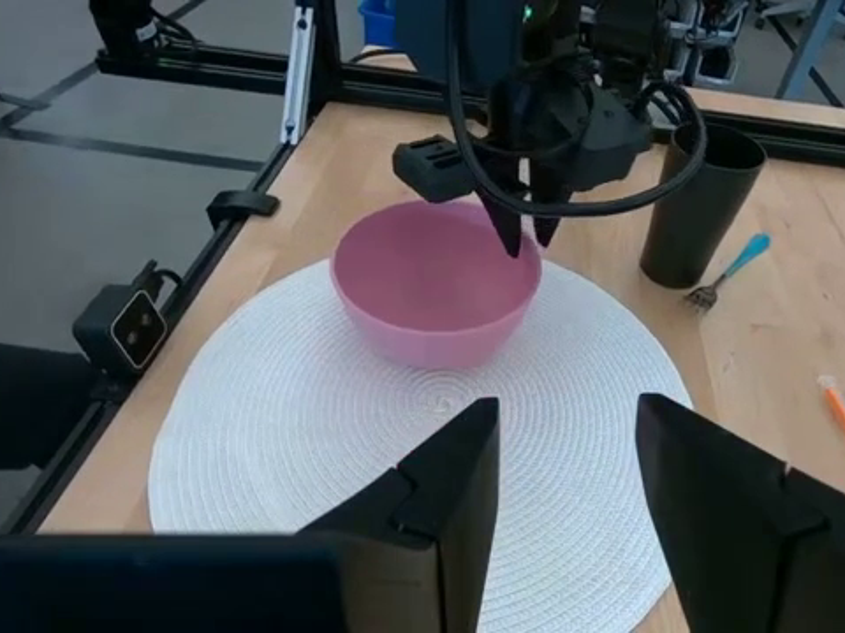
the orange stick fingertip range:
41 cm
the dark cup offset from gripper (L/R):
right by 14 cm
